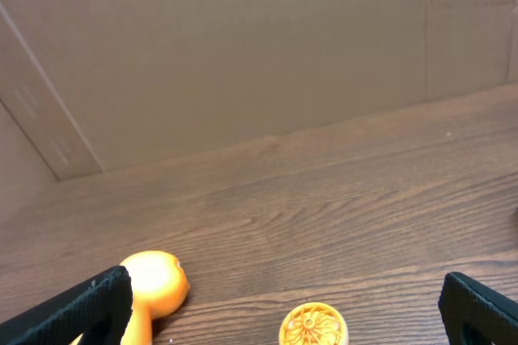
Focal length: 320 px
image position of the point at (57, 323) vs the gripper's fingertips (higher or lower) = lower
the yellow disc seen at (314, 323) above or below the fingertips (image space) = below
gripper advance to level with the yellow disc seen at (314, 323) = 9.1 cm
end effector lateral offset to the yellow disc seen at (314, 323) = right by 1.9 cm
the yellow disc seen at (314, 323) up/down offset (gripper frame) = down by 13.5 cm
